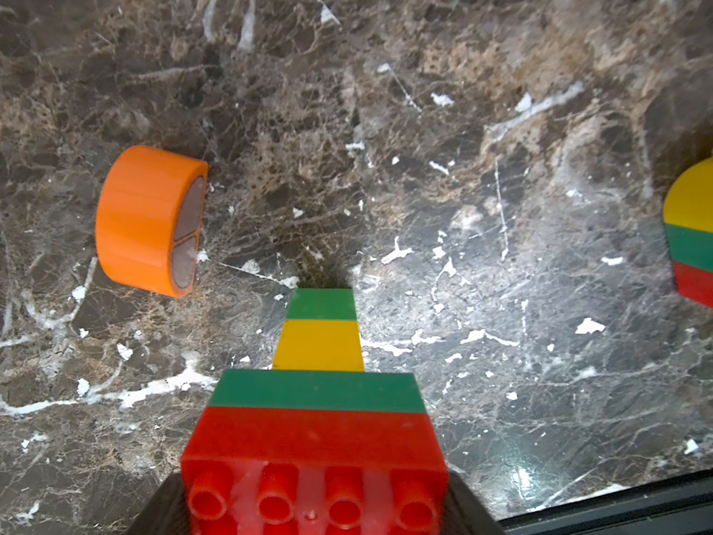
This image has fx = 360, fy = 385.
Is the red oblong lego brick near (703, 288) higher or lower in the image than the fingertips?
In the image, the red oblong lego brick near (703, 288) appears higher than the fingertips.
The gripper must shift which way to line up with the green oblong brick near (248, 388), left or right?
From what I can see, left.
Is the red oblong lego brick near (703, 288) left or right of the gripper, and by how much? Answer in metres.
0.180 metres right.
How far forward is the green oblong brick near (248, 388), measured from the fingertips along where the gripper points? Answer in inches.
Still 0.9 inches.
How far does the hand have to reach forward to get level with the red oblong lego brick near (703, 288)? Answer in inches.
It's 3.3 inches.
